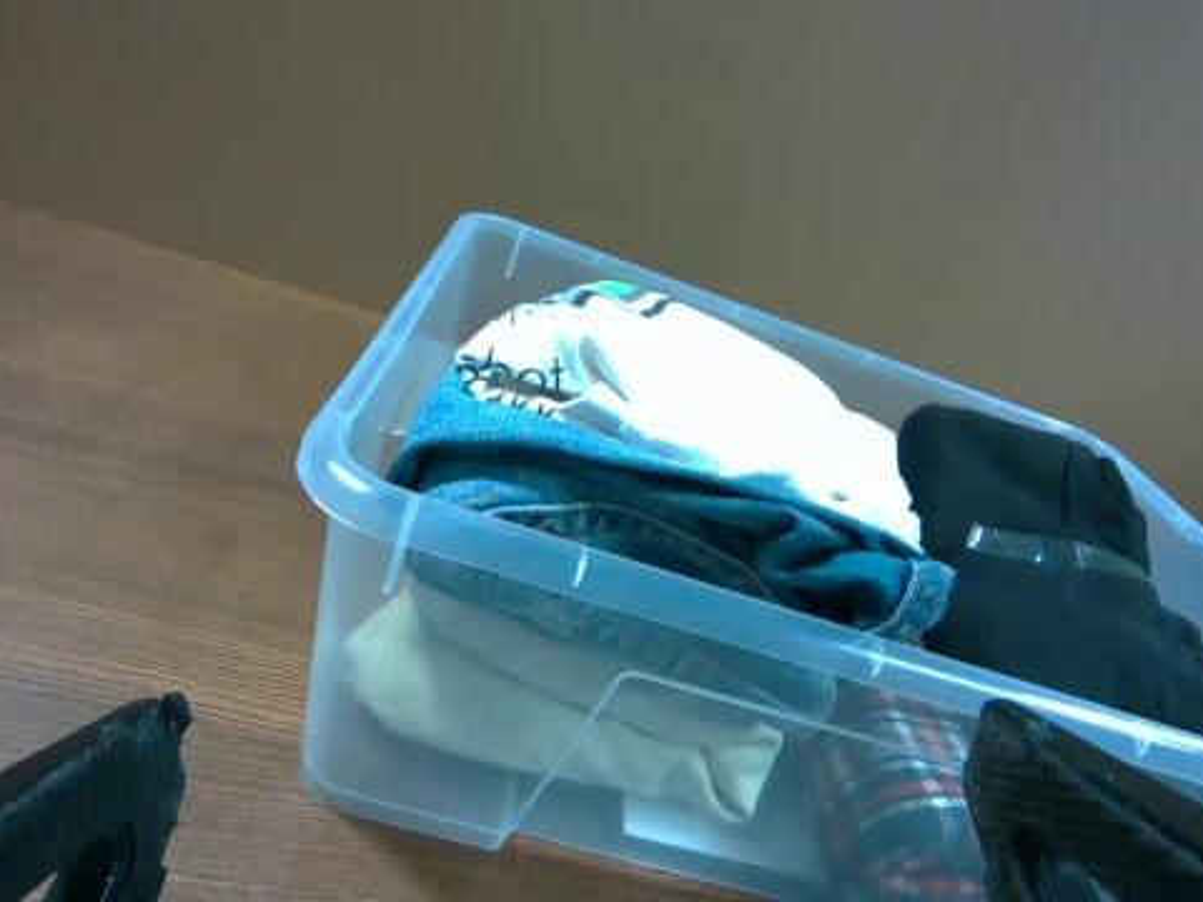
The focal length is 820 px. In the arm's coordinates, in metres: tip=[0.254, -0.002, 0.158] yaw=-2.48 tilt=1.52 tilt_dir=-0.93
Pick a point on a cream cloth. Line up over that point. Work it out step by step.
Cream cloth: at (507, 715)
Where the gripper would land: below the picture
Error right in the picture: about 0.016 m
Error up in the picture: about 0.103 m
Picture right, in the arm's axes = (cos(yaw), sin(yaw)) = (cos(-2.48), sin(-2.48)) = (-0.789, -0.614)
Picture up, in the arm's axes = (-sin(yaw), cos(yaw)) = (0.614, -0.789)
Move = error right * picture right + error up * picture up = 0.016 * (-0.789, -0.614) + 0.103 * (0.614, -0.789) = (0.051, -0.091) m
Target = tip + move = (0.254, -0.002) + (0.051, -0.091) = (0.305, -0.093) m
Distance to move = sqrt(0.051^2 + (-0.091)^2) = 0.104 m
Lined up already (within 0.02 m)? 0.104 >= 0.02, so no
